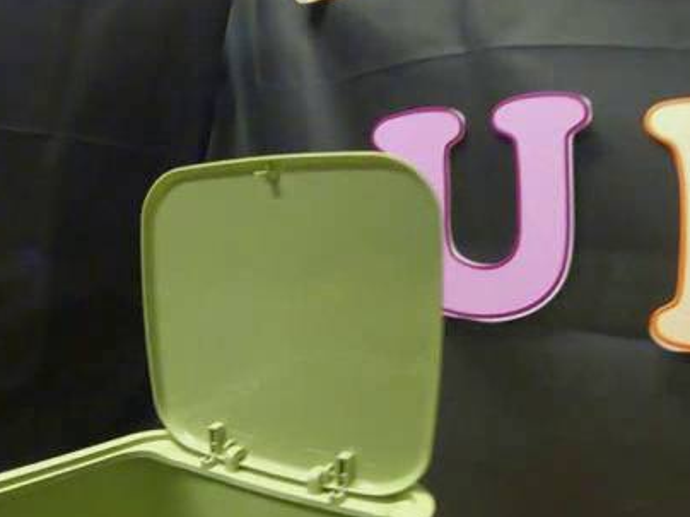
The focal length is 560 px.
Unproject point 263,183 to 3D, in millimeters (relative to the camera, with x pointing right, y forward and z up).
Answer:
(-44, 291, 47)

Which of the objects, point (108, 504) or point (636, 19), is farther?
point (636, 19)

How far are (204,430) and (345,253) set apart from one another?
0.16 meters

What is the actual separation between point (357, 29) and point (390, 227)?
0.67 m

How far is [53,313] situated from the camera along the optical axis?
2.408 feet

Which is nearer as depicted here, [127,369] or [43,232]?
[43,232]

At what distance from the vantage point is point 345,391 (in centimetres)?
27.6

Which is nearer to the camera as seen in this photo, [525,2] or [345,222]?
[345,222]

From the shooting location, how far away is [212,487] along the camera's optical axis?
30.0 cm

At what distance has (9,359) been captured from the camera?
26.77 inches

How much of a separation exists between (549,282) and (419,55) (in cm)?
40.5

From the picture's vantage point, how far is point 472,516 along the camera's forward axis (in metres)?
0.62

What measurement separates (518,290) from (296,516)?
436mm

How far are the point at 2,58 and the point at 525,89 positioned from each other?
0.74 m

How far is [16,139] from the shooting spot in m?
0.68

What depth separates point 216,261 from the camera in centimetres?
30.7

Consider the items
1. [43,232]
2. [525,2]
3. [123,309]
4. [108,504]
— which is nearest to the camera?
[108,504]

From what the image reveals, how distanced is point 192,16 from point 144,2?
4.08 inches

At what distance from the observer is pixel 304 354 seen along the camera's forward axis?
0.29 metres

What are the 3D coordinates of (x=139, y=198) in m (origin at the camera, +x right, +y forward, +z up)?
(-0.334, 0.842, 0.117)

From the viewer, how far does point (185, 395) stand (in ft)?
1.06

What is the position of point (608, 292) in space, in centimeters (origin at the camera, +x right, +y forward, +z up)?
(29.4, 55.4, -3.7)

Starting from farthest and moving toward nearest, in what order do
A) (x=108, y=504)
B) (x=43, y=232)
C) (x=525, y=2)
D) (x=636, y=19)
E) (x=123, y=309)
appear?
(x=123, y=309) > (x=43, y=232) > (x=525, y=2) > (x=636, y=19) > (x=108, y=504)
